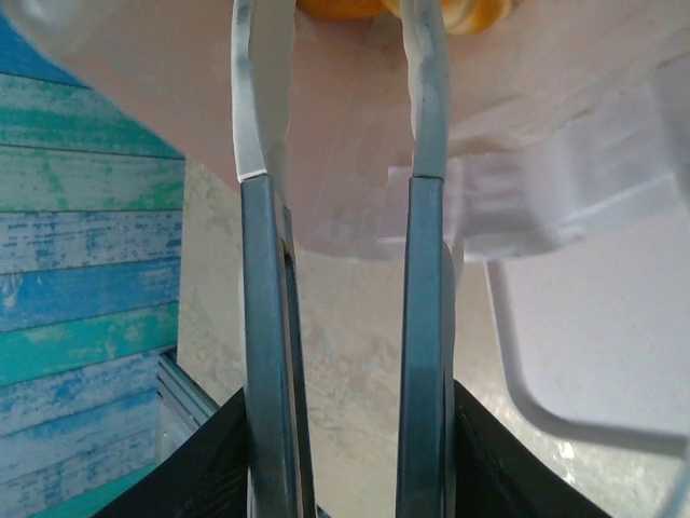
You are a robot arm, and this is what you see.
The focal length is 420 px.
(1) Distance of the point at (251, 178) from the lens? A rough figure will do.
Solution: 0.08 m.
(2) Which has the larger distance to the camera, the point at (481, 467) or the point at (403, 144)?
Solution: The point at (403, 144).
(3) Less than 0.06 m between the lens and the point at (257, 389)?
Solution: No.
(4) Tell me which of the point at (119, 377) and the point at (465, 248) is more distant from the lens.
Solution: The point at (119, 377).
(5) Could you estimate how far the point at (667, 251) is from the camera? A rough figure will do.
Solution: 0.22 m.
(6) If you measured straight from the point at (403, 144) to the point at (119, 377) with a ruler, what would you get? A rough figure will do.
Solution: 0.68 m.
